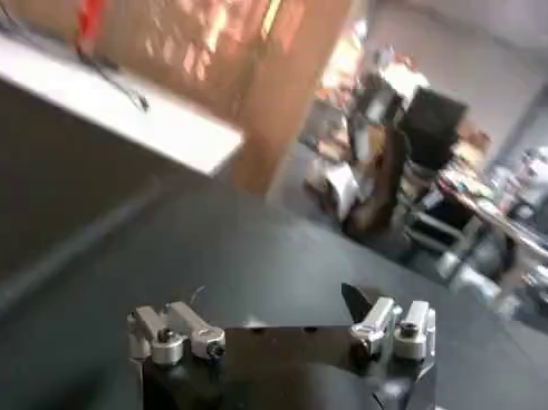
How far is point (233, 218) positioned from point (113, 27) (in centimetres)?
110.0

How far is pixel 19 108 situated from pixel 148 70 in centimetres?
81.0

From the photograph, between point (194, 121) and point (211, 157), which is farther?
point (194, 121)

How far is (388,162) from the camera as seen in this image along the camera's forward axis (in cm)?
170.8

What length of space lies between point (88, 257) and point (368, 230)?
1502 millimetres

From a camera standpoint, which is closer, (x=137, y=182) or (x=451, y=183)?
(x=137, y=182)

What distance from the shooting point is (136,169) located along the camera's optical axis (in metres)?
0.52

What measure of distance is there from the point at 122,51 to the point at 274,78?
56.3 cm

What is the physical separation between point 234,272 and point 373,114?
3.16 meters

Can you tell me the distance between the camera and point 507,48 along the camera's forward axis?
565.4cm

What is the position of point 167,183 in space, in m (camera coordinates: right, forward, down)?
(-0.153, 0.525, -0.031)

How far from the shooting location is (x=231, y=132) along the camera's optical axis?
3.332ft

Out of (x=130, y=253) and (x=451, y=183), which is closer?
(x=130, y=253)

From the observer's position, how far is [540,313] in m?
2.84

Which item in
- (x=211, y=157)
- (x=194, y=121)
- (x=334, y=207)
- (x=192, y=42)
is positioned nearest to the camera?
(x=211, y=157)

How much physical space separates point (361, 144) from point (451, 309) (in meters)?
3.21

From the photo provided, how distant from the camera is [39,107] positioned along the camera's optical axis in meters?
0.57

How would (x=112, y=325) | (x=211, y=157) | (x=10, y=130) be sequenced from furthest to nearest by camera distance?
(x=211, y=157) > (x=10, y=130) > (x=112, y=325)

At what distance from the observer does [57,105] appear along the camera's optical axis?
612 mm

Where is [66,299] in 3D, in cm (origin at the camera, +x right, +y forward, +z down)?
(-15.4, 26.5, 7.0)

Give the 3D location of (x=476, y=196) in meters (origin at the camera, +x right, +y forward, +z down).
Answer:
(1.159, 2.157, -0.048)

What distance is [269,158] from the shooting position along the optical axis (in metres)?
1.11

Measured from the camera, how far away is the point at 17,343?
22.0 cm
